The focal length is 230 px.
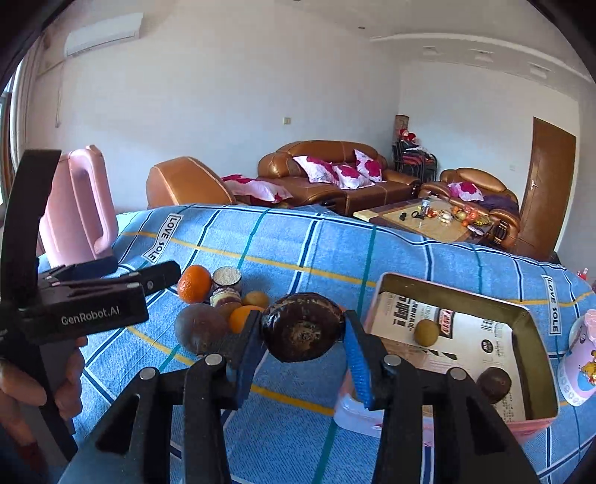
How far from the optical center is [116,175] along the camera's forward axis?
1.486 m

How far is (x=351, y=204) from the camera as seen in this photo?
6.876 feet

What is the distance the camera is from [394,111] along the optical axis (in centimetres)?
338.4

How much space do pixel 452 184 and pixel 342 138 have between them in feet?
5.710

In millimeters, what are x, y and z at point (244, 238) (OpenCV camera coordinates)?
(-78, -24, 309)

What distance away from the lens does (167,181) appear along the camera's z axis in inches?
37.54

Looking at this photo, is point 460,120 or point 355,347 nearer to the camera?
point 355,347

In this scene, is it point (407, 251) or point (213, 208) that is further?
point (213, 208)

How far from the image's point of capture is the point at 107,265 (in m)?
0.169

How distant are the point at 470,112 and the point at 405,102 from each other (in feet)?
4.308

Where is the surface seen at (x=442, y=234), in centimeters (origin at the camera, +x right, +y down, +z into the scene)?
(89.5, -13.9, 124.4)

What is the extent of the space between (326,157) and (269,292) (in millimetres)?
2596

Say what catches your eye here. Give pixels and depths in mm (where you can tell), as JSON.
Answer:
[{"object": "dark brown fruit", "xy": [302, 327], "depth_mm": 104}, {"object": "pink box", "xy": [465, 294], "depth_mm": 198}, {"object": "blue checked cloth", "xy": [298, 241], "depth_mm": 295}, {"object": "pink cup", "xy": [581, 368]}]

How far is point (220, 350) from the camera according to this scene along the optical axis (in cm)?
8.1

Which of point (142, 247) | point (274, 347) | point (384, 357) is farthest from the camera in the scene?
point (142, 247)

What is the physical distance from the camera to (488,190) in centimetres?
241.9

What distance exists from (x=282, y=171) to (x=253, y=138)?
537 mm

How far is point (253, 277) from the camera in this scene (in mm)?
282
